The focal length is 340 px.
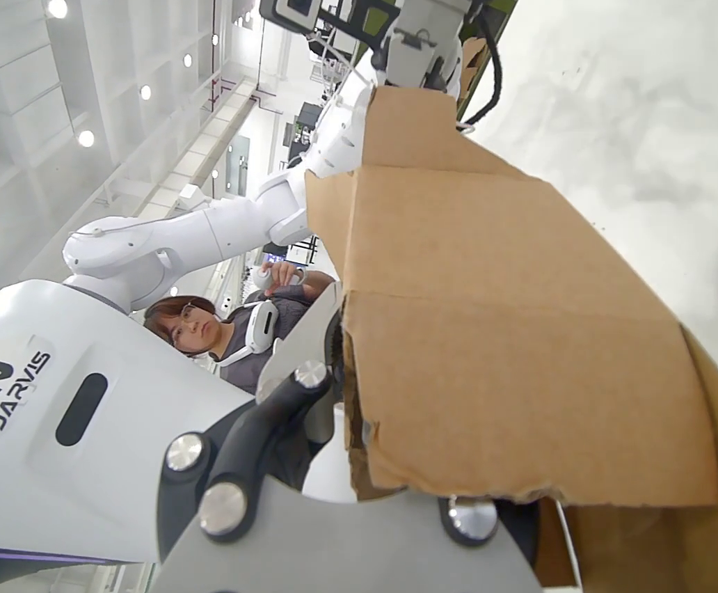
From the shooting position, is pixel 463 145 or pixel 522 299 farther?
pixel 463 145

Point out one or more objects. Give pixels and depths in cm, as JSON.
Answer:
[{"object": "carton", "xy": [504, 318], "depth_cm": 7.2}]

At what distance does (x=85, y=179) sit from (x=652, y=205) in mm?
6138

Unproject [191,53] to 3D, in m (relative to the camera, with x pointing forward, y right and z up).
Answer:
(5.571, -3.059, 4.404)

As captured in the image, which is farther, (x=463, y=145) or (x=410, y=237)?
(x=463, y=145)

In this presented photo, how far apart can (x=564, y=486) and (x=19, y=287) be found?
0.537 meters

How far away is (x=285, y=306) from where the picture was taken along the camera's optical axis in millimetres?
1057

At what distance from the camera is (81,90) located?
4068mm

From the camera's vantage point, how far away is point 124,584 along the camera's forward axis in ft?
12.727

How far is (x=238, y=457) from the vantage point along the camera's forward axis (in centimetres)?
6.6

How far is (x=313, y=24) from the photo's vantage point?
217 mm

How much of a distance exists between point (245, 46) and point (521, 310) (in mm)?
7768

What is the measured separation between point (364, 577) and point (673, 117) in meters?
0.304

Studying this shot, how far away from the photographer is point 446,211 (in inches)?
4.05

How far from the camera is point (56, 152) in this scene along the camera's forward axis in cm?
402.5

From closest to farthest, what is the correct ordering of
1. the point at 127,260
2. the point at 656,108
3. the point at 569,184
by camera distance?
the point at 656,108
the point at 569,184
the point at 127,260

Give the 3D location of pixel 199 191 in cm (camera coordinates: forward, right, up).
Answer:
(553.2, -276.4, 179.5)

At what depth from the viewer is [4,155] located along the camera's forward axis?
3.521 m
